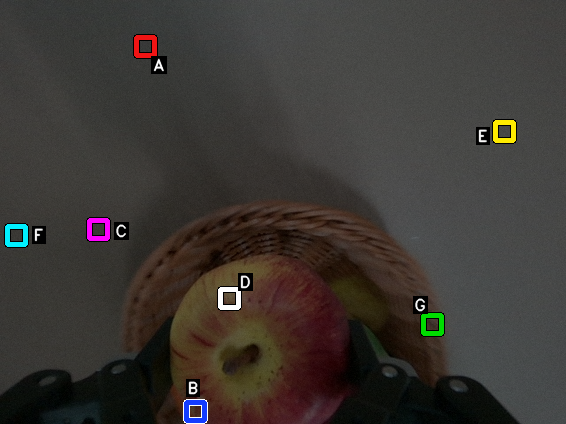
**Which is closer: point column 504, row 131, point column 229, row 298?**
point column 229, row 298

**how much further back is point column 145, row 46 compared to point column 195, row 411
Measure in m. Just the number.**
0.136

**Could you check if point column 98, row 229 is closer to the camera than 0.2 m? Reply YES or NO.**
NO

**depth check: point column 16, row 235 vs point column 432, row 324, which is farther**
point column 16, row 235

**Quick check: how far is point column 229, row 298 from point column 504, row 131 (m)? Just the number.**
0.264

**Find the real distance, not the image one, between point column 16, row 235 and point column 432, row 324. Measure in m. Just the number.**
0.347

